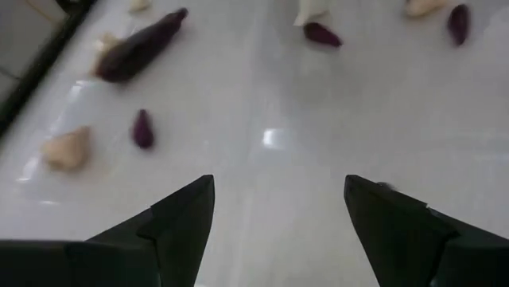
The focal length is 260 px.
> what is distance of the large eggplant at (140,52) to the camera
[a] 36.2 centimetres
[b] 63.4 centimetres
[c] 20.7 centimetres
a
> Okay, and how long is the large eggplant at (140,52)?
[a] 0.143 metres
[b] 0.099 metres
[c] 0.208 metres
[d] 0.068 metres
a
